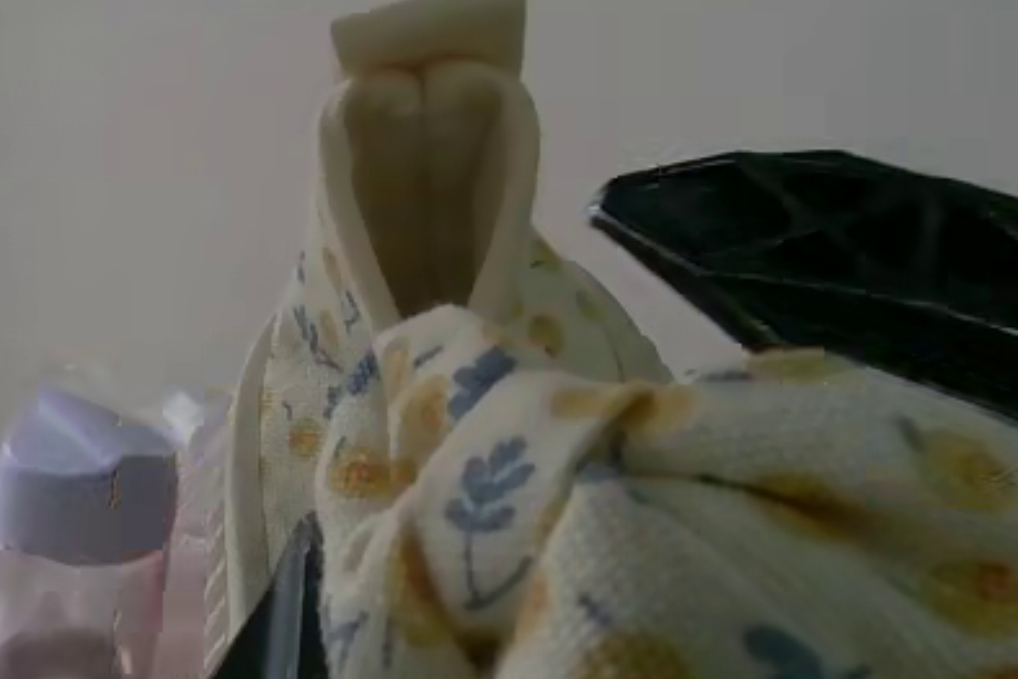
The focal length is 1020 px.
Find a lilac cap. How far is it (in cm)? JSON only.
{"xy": [86, 486], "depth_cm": 29.0}
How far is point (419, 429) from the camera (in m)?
0.07
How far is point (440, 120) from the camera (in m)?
0.12
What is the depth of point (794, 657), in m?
0.07
